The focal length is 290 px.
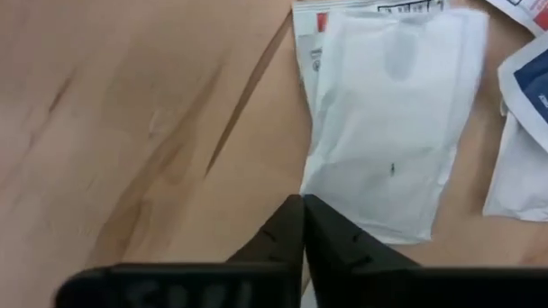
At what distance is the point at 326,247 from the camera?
73mm

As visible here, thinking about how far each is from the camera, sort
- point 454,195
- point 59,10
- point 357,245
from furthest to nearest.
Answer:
point 454,195 → point 59,10 → point 357,245

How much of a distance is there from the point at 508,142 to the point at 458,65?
3.5cm

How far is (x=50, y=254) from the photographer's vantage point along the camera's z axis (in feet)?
0.339

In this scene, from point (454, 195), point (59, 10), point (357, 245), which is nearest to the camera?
point (357, 245)

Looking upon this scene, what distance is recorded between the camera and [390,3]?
10.2 cm

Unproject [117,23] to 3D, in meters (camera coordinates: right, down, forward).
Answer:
(-0.052, -0.043, 0.096)

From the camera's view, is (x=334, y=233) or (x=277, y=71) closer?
(x=334, y=233)

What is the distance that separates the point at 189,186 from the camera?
106mm

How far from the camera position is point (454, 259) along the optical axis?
0.118 metres

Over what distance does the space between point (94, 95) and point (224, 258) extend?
0.244 feet

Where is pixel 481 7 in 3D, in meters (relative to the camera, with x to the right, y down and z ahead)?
(0.077, -0.055, 0.108)

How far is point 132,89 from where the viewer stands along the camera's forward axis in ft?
0.326

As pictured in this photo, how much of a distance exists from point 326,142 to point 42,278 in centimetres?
11.4

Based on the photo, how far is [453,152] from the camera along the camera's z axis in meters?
0.109

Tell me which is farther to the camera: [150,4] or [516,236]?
[516,236]

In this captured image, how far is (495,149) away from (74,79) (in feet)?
0.516

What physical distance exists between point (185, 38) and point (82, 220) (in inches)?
2.90

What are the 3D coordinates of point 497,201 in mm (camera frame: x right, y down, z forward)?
(87, 18, 112)

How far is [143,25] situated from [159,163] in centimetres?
4.7

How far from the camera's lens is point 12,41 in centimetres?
9.4

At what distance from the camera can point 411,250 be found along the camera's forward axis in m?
0.115
